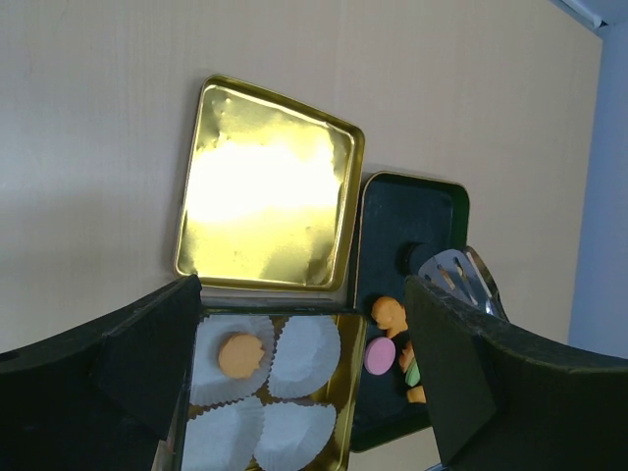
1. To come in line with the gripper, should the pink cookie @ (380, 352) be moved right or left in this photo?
left
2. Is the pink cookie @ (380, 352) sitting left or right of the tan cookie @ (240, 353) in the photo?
right
